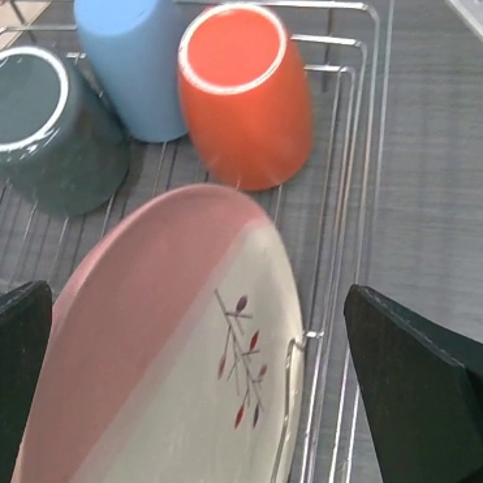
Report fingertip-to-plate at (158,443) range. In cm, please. 8.8 centimetres.
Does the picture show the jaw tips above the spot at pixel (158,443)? Yes.
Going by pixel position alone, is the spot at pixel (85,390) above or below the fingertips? Below.
